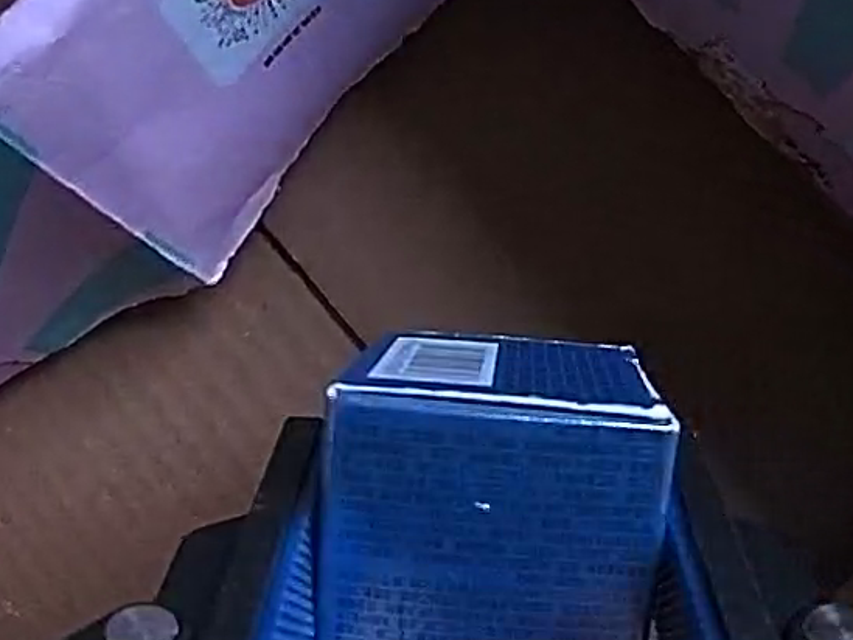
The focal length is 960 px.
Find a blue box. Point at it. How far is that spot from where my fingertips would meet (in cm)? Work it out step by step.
Where the fingertips would meet: at (484, 461), depth ≈ 12.9 cm
Blue box: at (491, 518), depth ≈ 9.6 cm
Ahead = object depth - fingertip depth = 9.6 - 12.9 = -3.3 cm
Right of the fingertips ≈ 0.0 cm
Down from the fingertips ≈ -0.3 cm
Distance = √(ahead² + right² + down²) = √((-3.3)² + 0.0² + (-0.3)²) = 3.3 cm
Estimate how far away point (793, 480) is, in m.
0.151
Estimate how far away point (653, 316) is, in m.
0.159
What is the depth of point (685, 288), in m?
0.159
